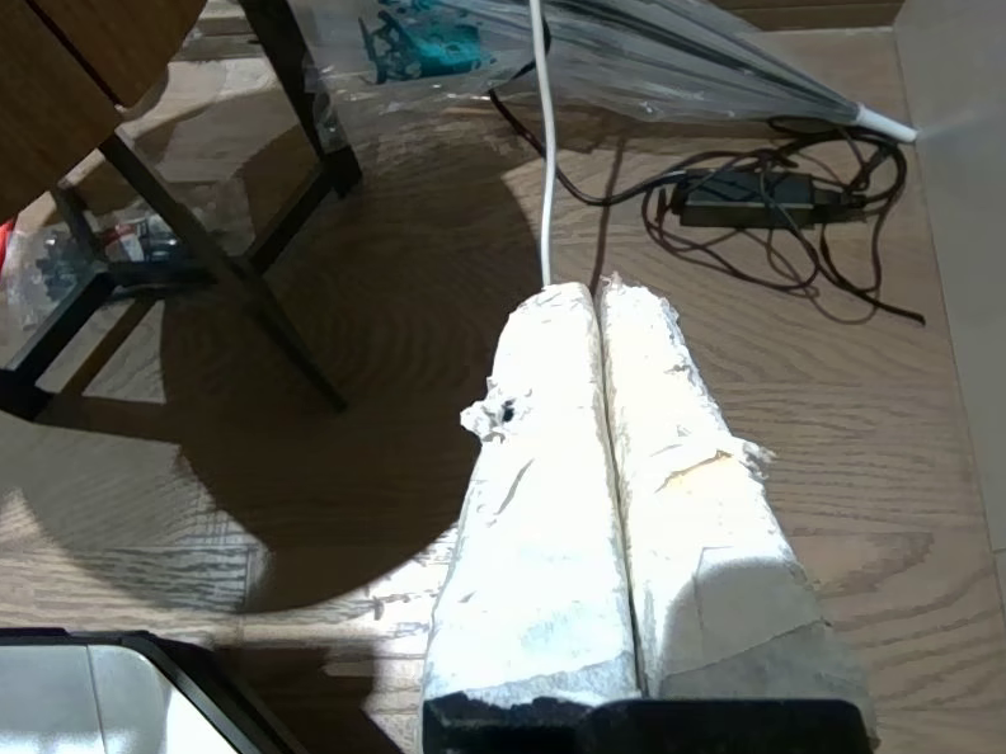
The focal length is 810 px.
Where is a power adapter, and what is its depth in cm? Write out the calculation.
Location: (720, 201)
Edge pixels: (675, 198), (844, 198)
Span in pixels = 844 - 675 = 169 px
Actual span ≈ 14.9 cm
Distance from the camera = focal length * actual span / span in pixels = 810 * 14.9 / 169 = 71.4 cm
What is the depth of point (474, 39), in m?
0.635
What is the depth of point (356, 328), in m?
0.717
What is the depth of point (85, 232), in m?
0.728
